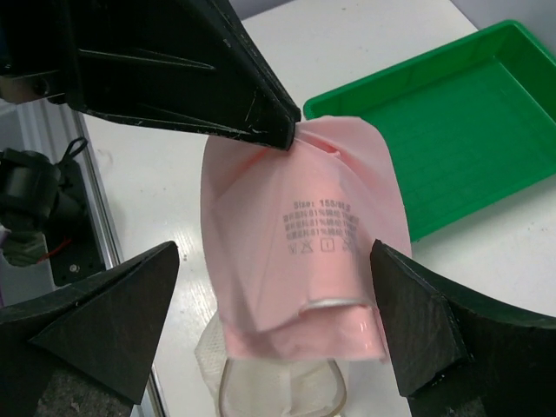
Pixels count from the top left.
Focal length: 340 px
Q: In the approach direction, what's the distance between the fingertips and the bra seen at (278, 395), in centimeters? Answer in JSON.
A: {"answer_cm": 0.7}
